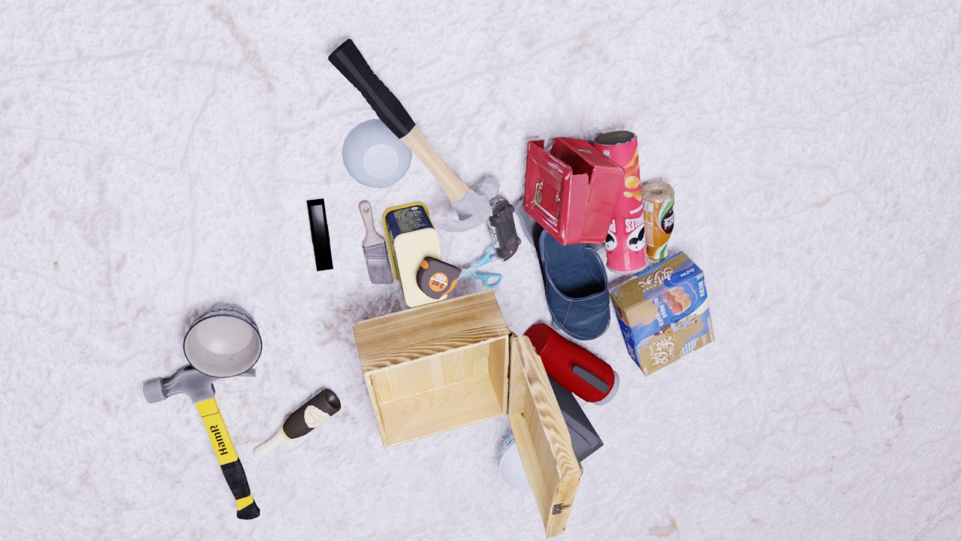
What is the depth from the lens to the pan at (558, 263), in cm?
119.1
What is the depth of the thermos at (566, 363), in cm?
127.1
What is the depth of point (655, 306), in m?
1.236
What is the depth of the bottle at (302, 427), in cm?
121.1
